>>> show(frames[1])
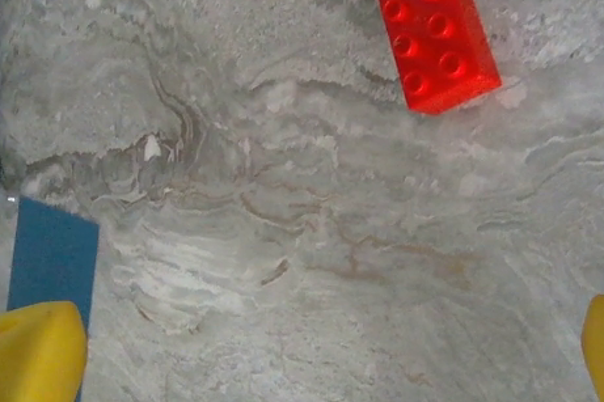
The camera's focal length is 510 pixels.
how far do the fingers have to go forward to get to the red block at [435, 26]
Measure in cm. 11.8
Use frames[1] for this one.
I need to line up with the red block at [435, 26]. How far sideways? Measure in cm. 3.9 to the right
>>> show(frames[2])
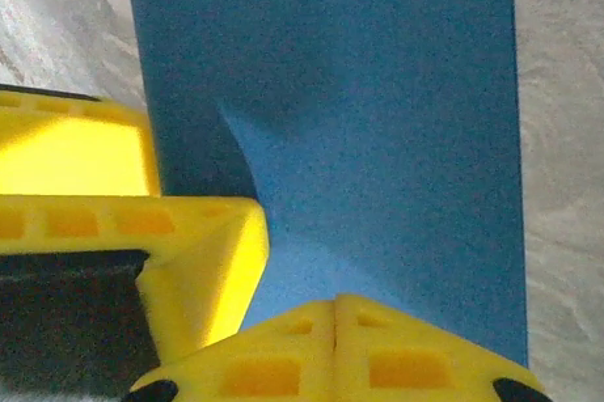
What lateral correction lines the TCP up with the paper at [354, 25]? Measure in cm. 0.4 to the right
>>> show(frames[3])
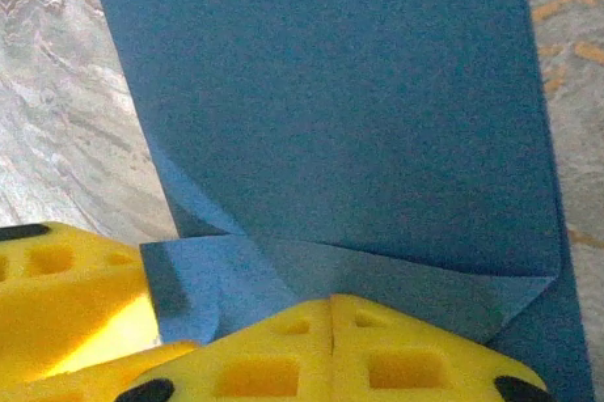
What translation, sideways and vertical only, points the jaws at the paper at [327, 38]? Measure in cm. 0.1 to the left, 5.2 up
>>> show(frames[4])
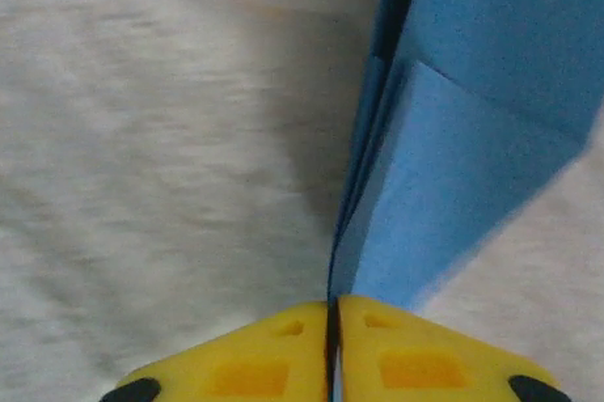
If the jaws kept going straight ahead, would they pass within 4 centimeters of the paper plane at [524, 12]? no
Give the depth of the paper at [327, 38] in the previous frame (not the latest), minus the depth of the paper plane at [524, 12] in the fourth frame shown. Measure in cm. -6.2
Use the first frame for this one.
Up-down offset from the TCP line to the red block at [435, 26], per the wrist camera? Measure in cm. 2.6 up
